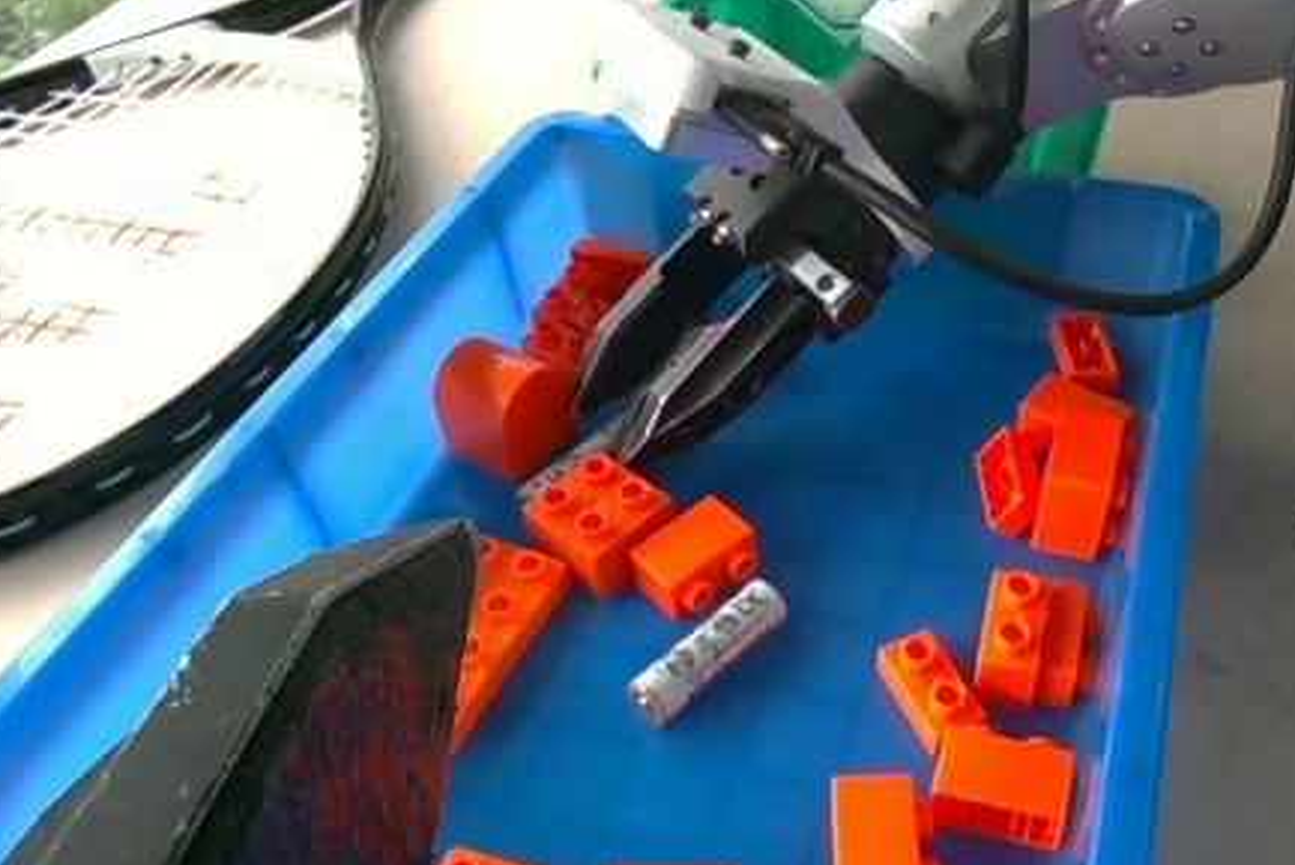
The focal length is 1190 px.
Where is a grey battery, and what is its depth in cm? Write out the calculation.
Location: (752, 612)
Opposite edges: (638, 711), (775, 590)
Apparent size = √((775 − 638)² + (711 − 590)²) = 183 px
Real size ≈ 4.5 cm
Distance from the camera = focal length × real size / apparent size = 1190 × 4.5 / 183 = 29.3 cm
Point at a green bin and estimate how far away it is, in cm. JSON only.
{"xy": [800, 4], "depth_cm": 46.0}
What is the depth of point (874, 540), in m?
0.329
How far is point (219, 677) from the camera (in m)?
0.067
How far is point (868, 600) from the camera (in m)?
0.315
